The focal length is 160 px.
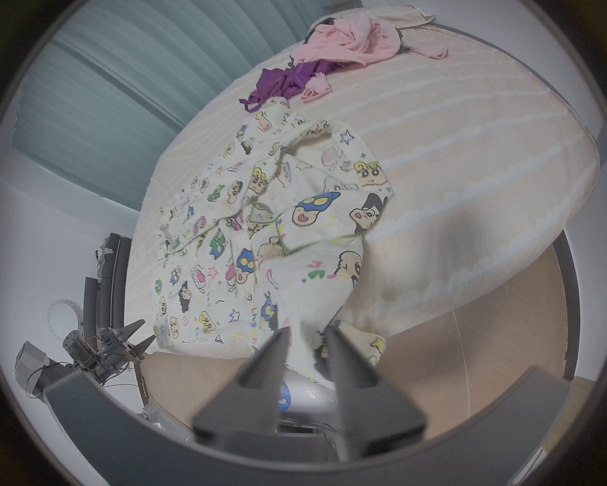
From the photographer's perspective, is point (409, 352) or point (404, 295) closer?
point (404, 295)

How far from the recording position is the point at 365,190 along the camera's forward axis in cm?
18.0

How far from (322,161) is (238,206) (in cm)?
15.5

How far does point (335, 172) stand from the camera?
0.207 meters

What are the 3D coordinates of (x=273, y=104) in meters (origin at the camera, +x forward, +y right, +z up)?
(0.303, -0.067, 0.319)

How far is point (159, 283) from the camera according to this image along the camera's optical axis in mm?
354

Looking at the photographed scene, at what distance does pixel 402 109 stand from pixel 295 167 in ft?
0.673

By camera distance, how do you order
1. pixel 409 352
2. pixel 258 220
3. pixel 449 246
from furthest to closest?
pixel 409 352
pixel 258 220
pixel 449 246

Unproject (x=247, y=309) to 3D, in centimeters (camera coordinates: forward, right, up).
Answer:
(20.6, -7.5, -9.0)

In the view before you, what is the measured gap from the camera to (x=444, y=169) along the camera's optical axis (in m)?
0.147

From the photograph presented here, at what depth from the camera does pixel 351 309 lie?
158 mm

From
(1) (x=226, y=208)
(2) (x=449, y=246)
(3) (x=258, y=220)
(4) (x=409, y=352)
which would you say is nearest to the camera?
(2) (x=449, y=246)

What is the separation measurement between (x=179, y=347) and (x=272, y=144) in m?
0.472

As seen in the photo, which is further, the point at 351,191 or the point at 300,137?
the point at 300,137

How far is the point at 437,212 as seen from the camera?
0.468 ft

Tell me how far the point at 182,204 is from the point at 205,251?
0.249 meters

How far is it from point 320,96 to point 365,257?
0.353 meters

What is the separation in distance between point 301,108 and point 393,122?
0.681 ft

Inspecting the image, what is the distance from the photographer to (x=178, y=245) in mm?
339

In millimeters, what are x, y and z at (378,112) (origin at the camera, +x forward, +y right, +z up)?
(211, 124, 216)

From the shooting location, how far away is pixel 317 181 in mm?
205

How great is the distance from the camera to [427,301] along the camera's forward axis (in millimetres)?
132

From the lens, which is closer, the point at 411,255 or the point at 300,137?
the point at 411,255
